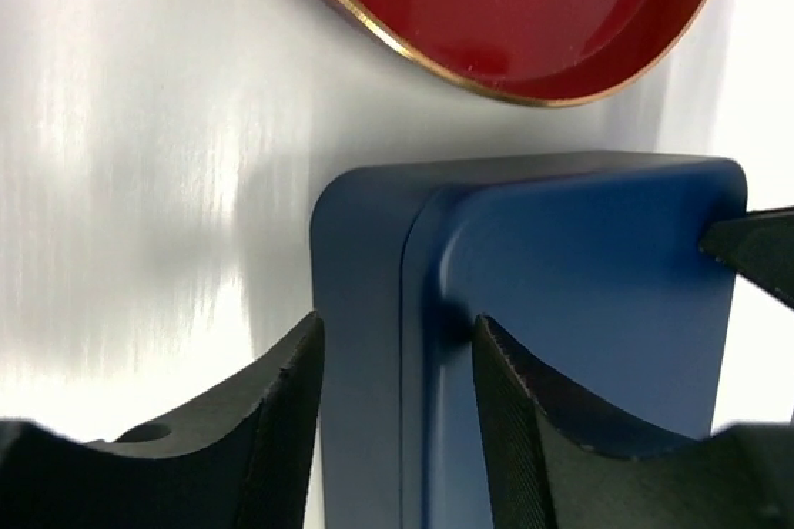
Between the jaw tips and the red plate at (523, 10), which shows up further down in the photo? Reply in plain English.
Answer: In the photo, the jaw tips appear further down.
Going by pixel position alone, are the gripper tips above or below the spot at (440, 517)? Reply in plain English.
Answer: In the picture, the gripper tips are above the spot at (440, 517).
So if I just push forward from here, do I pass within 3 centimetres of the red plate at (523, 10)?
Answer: no
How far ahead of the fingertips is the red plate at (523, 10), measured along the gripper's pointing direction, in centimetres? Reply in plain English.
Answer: It's 13.6 centimetres.
